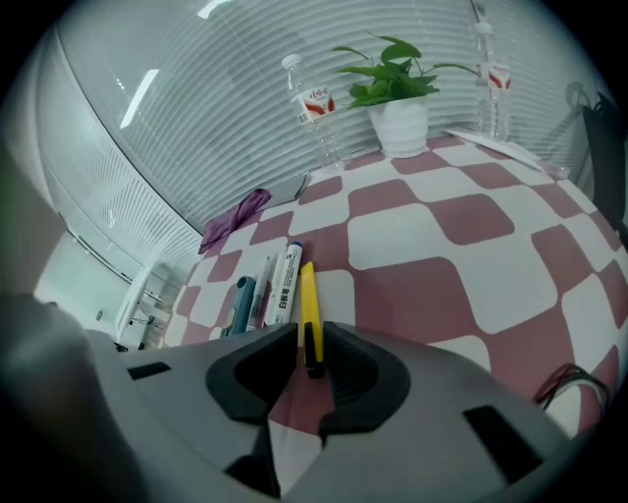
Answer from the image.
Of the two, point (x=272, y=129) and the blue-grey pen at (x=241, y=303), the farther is point (x=272, y=129).
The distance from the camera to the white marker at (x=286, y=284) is 144 millimeters.
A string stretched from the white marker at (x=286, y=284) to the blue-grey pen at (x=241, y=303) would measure 58 millimeters.
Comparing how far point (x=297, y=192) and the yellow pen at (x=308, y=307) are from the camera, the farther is point (x=297, y=192).
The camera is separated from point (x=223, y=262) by 256 millimeters.
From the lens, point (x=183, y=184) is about 402 millimeters away.
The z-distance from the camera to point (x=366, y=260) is 134 millimeters.
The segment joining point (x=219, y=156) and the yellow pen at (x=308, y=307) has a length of 473 millimeters.
